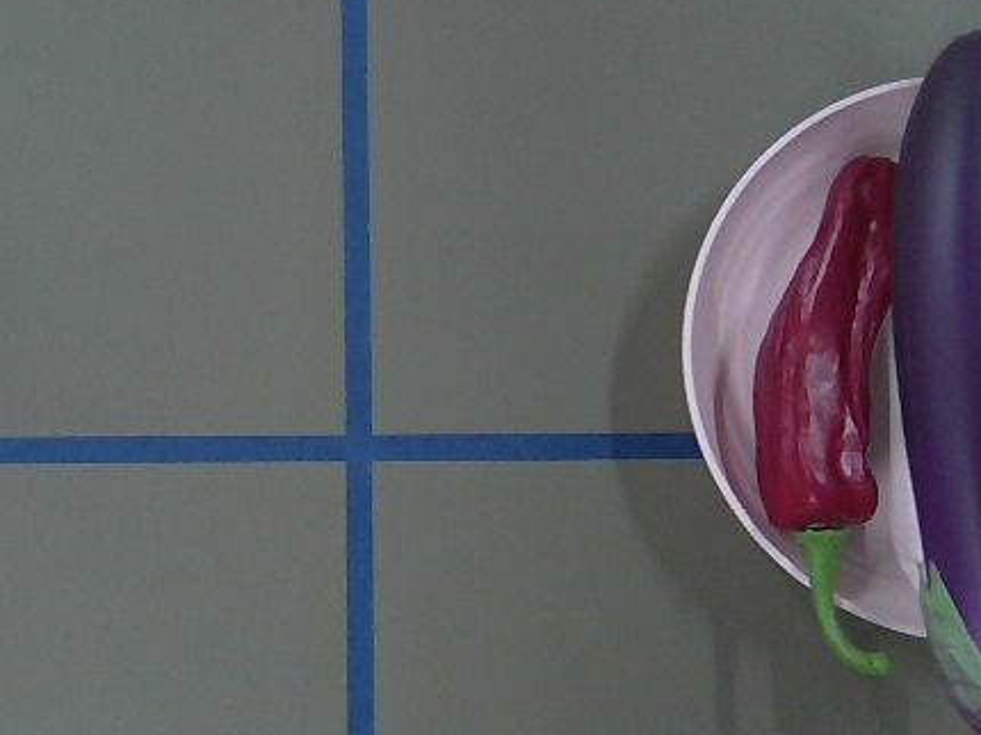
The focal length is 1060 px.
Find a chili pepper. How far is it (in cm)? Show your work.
Location: (811, 382)
Endpoints: (820, 623), (824, 208)
Size in pixels = √((824 - 820)² + (623 - 208)²) = 415 px
Actual size ≈ 14.5 cm
Distance from the camera = focal length · actual size / size in pixels = 1060 · 14.5 / 415 = 37.0 cm
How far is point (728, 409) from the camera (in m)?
0.39
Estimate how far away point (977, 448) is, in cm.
33.4
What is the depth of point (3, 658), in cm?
39.4
